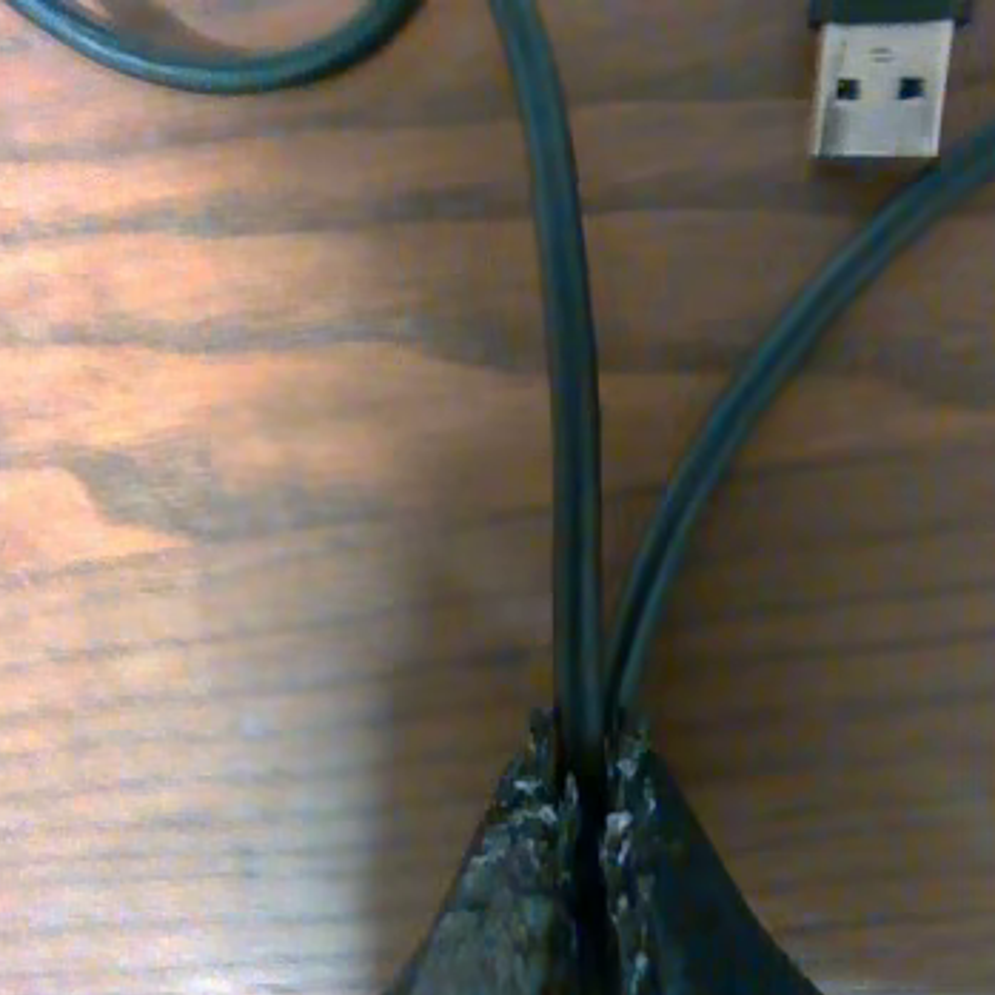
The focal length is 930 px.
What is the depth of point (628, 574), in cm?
10.1
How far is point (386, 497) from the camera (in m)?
0.11
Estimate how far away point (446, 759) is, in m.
0.10
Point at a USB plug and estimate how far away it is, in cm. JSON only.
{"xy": [902, 101], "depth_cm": 9.7}
